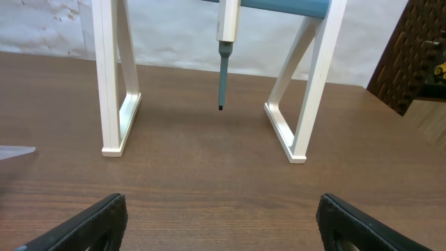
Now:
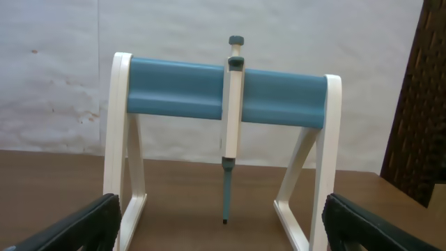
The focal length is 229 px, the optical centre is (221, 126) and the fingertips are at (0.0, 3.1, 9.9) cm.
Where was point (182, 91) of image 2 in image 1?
out of view
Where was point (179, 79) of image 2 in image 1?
out of view
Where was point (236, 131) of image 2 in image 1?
[235, 11]
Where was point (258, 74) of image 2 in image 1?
out of view
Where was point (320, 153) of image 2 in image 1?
[318, 48]
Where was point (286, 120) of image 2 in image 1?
[289, 7]
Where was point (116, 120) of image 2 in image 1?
[101, 2]
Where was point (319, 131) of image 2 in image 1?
[320, 23]
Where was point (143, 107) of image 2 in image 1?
out of view
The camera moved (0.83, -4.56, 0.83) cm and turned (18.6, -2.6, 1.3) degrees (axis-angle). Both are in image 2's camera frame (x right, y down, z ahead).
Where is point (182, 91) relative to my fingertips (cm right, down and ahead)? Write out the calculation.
In image 1: out of view, so can't triangulate
Estimated depth ≈ 28.9 cm
Right of the camera = (x − centre x) × depth ÷ focal length = (182 − 221) × 28.9 ÷ 229 = -4.9 cm
Down from the camera = (y − centre y) × depth ÷ focal length = (91 − 126) × 28.9 ÷ 229 = -4.4 cm
Offset = (right, down, depth) − fingertips = (-4.9, -4.4, 28.9) − (0.0, 3.1, 9.9) = (-4.9, -7.5, 19.0) cm
Is that point where the fingertips would close? no
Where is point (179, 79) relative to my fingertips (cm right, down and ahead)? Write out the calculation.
In image 1: out of view, so can't triangulate
Estimated depth ≈ 28.6 cm
Right of the camera = (x − centre x) × depth ÷ focal length = (179 − 221) × 28.6 ÷ 229 = -5.2 cm
Down from the camera = (y − centre y) × depth ÷ focal length = (79 − 126) × 28.6 ÷ 229 = -5.9 cm
Offset = (right, down, depth) − fingertips = (-5.2, -5.9, 28.6) − (0.0, 3.1, 9.9) = (-5.2, -9.0, 18.7) cm
Is that point where the fingertips would close? no
